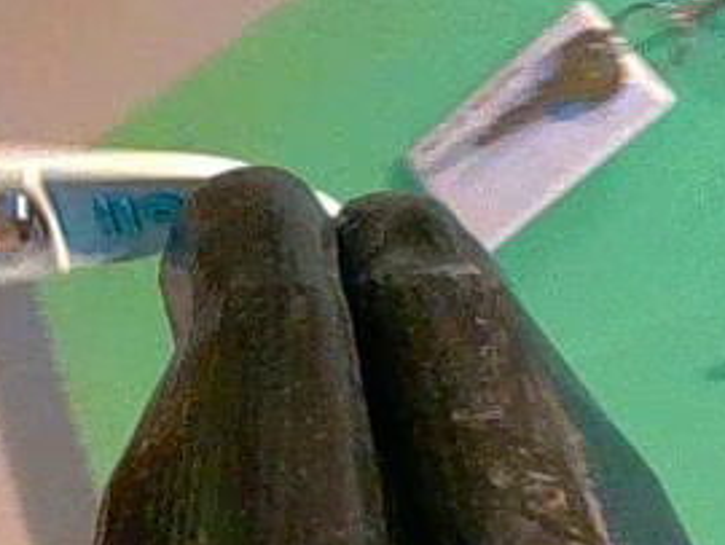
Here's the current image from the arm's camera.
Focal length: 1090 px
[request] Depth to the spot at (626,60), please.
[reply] 0.338 meters
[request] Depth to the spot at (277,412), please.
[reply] 0.063 meters
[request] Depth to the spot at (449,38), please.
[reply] 0.374 meters
